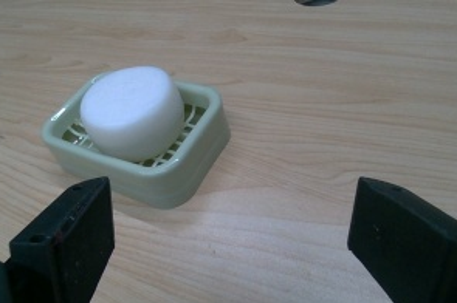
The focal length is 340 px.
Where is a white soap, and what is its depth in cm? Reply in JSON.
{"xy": [132, 110], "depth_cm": 20.4}
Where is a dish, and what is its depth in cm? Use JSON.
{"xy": [186, 175], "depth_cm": 20.7}
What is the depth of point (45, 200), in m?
0.245
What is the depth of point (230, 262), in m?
0.188
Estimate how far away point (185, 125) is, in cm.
23.8
